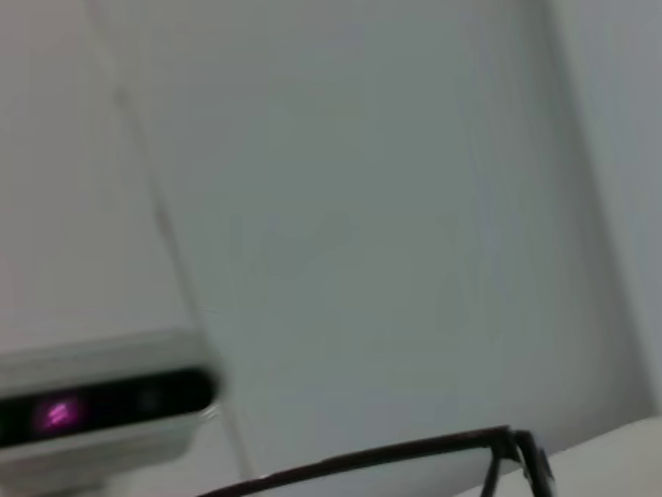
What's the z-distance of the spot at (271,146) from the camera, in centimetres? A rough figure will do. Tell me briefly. The spot at (271,146) sits about 74 cm away.
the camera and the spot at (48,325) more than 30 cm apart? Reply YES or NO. YES
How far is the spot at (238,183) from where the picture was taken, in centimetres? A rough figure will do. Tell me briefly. That's 73 cm.
